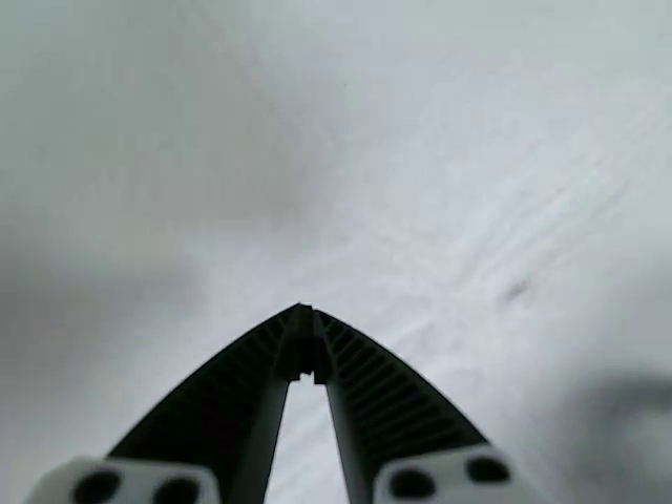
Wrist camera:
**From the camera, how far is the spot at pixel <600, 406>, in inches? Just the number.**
6.9

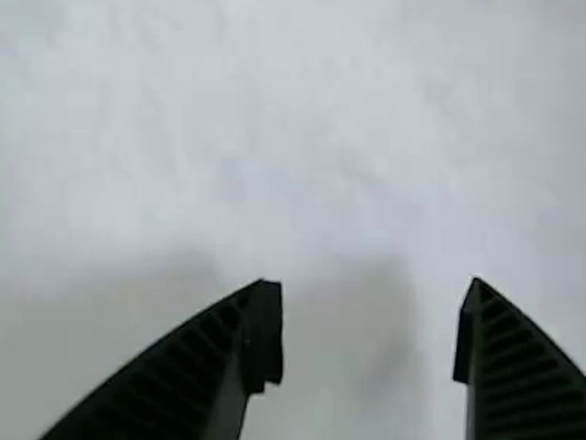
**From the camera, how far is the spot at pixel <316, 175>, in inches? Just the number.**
5.6

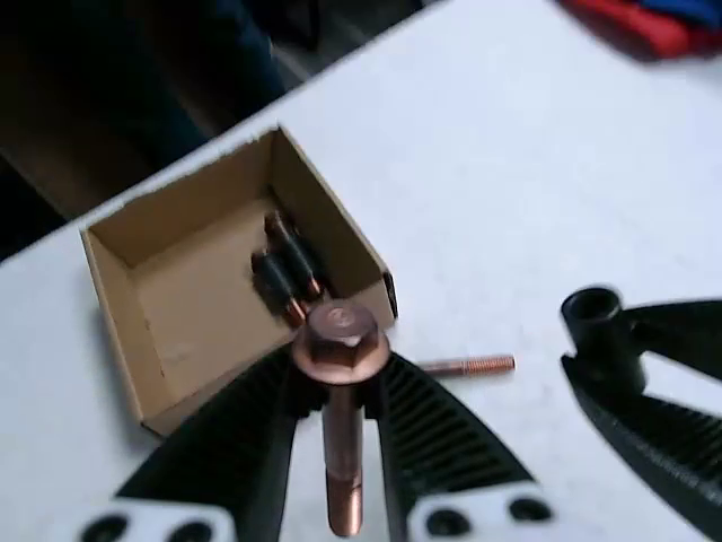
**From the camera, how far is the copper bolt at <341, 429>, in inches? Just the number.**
5.0

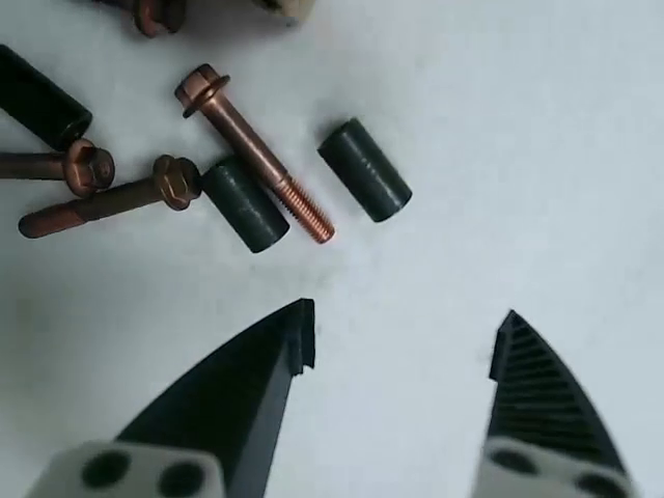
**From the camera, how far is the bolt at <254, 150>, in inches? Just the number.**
6.2

